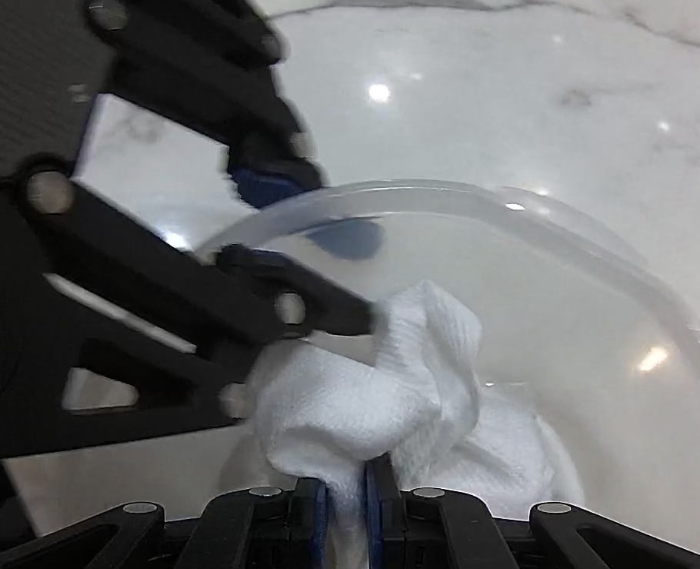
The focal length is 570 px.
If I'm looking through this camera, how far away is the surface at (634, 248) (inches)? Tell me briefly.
The z-distance from the camera to the surface at (634, 248) is 8.4in.
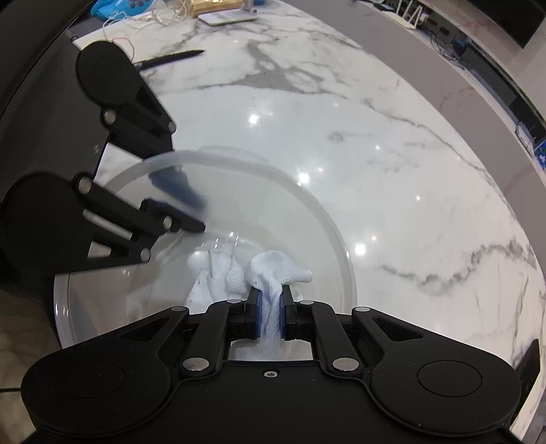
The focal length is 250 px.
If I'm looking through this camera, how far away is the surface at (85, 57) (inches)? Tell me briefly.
The z-distance from the camera to the surface at (85, 57) is 3.0in.
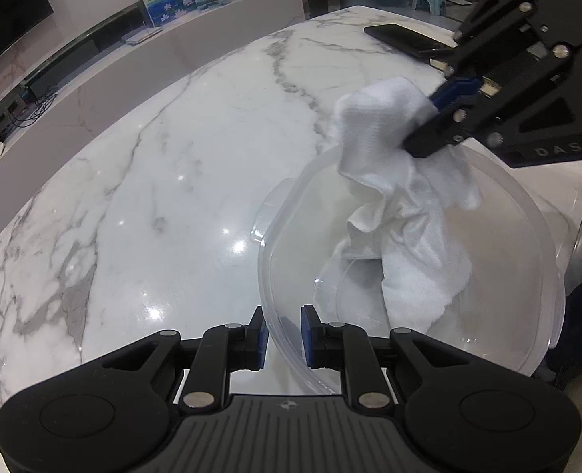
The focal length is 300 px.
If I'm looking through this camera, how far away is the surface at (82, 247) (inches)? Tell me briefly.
The z-distance from the camera to the surface at (82, 247) is 10.2in.
